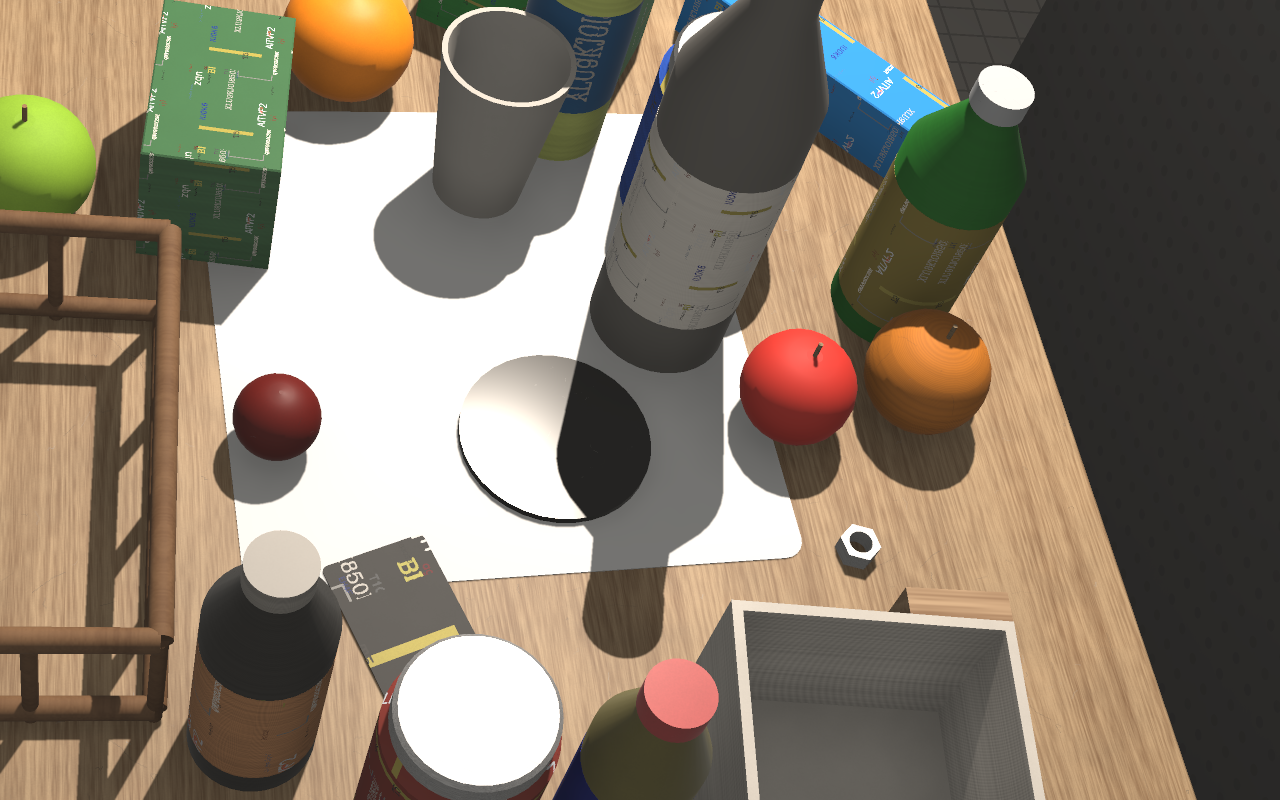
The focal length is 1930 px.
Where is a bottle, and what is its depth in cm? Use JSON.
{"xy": [648, 740], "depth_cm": 75.7}
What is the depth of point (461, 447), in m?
0.980
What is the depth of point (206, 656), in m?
0.777
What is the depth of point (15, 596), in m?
0.879
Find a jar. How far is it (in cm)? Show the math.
Location: (466, 726)
Opposite edges: (378, 717), (563, 717)
Span in the image = 563 - 378 = 185 px
Real span ≈ 7.4 cm
Distance = focal length * real span / span in the image = 1930 * 7.4 / 185 = 77.2 cm
